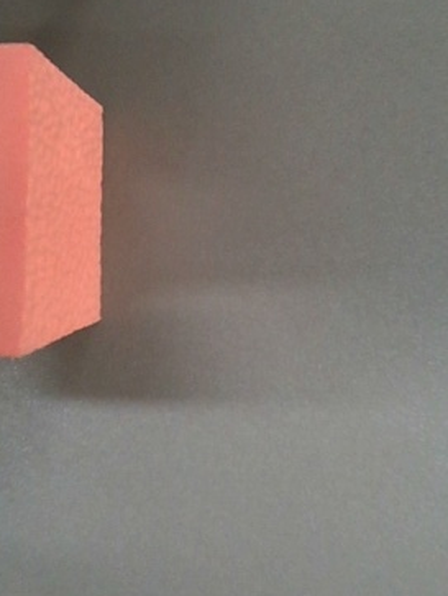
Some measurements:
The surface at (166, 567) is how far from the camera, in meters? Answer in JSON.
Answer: {"result_m": 0.178}
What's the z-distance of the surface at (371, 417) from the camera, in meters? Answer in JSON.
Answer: {"result_m": 0.175}
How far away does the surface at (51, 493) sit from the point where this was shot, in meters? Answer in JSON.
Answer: {"result_m": 0.179}
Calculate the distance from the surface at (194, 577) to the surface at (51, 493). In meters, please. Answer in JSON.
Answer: {"result_m": 0.045}
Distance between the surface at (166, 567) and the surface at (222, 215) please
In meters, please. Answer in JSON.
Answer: {"result_m": 0.097}
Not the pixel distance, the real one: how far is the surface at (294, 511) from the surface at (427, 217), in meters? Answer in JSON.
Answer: {"result_m": 0.087}
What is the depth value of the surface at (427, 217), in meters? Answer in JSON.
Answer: {"result_m": 0.172}
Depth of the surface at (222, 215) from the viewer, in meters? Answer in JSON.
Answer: {"result_m": 0.174}
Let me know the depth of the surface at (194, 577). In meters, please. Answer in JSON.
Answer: {"result_m": 0.178}
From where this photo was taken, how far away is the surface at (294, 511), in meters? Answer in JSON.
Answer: {"result_m": 0.176}
